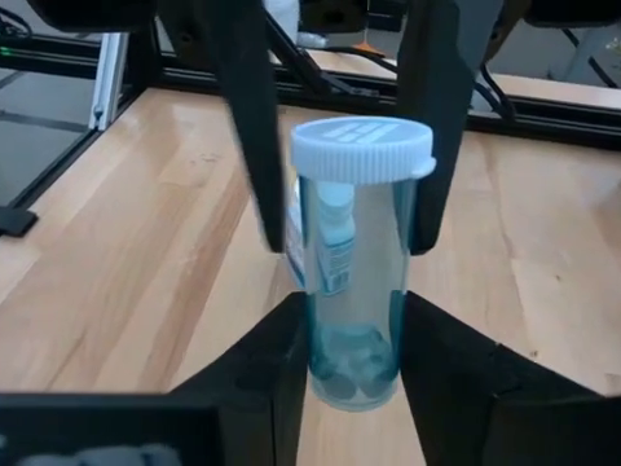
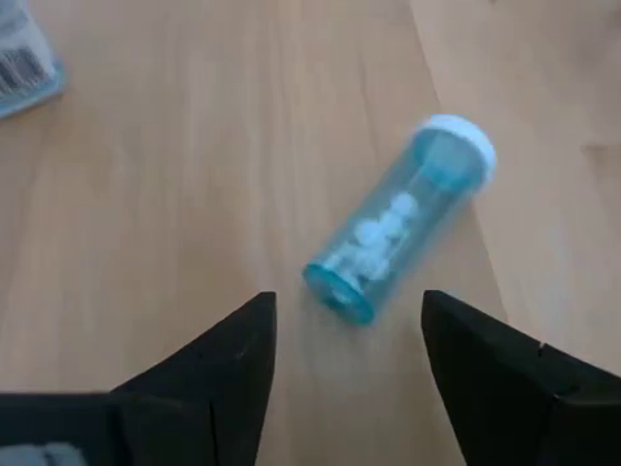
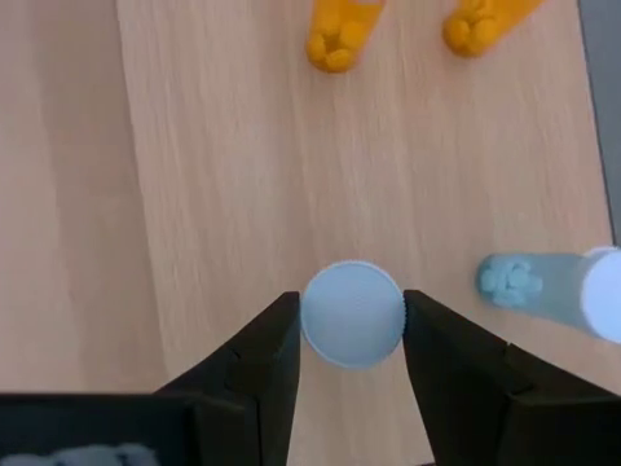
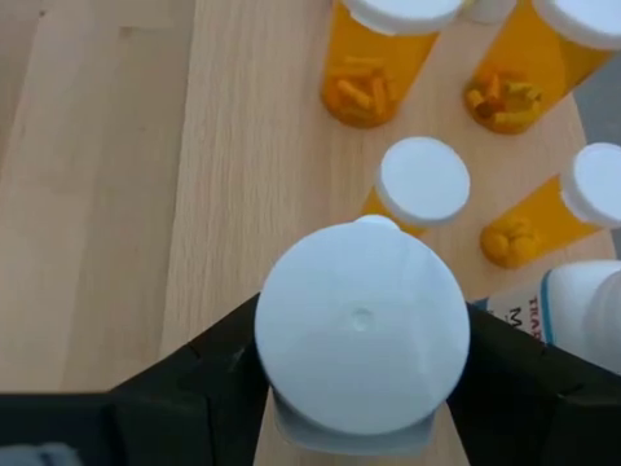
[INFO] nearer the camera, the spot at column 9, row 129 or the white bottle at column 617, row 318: white bottle at column 617, row 318
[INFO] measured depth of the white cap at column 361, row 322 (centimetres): 7.8
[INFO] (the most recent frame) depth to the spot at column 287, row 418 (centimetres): 8.0
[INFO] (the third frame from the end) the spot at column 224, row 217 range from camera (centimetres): 13.0
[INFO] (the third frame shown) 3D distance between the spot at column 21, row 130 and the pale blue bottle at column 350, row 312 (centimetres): 19.1
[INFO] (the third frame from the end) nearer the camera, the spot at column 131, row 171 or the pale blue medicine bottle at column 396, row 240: pale blue medicine bottle at column 396, row 240
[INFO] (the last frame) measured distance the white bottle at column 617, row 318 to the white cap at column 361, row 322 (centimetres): 6.2
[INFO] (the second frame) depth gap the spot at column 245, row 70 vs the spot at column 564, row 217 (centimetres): 2.3
